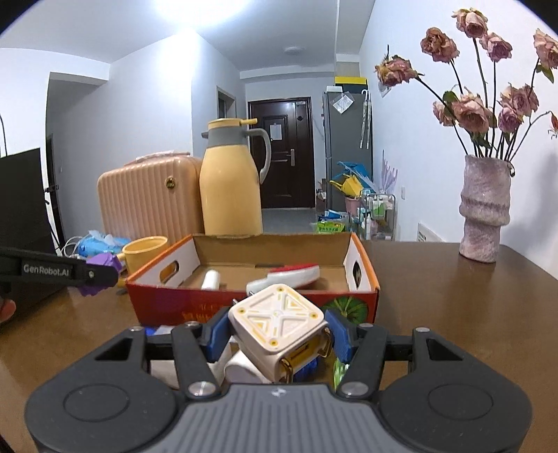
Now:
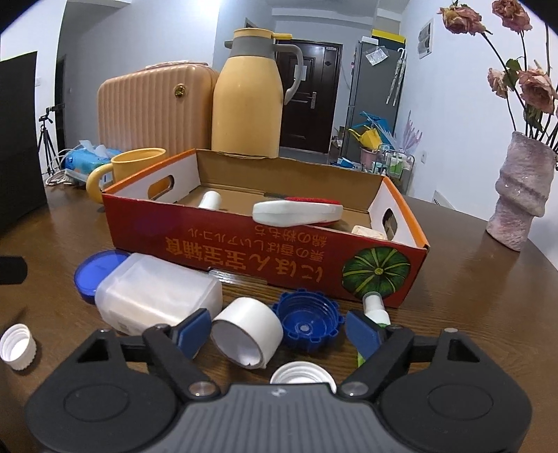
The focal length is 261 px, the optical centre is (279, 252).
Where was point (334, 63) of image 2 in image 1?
[306, 117]
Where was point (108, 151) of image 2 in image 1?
[115, 239]
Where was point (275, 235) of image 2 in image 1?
hidden
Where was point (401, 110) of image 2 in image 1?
[375, 152]
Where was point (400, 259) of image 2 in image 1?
[358, 303]
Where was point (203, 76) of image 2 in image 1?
[188, 167]
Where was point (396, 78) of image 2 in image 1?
[365, 121]
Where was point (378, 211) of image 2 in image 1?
[349, 264]
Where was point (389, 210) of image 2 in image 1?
[356, 262]
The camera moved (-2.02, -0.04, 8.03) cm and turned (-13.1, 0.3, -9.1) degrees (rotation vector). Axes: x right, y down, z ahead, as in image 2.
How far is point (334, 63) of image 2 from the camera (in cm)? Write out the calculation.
Same point in image 1: (306, 117)
Lens distortion: too large to triangulate
Estimated depth ≈ 348.3 cm
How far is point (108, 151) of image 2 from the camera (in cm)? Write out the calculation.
Same point in image 1: (115, 239)
Lens distortion: too large to triangulate
Estimated depth ≈ 41.8 cm
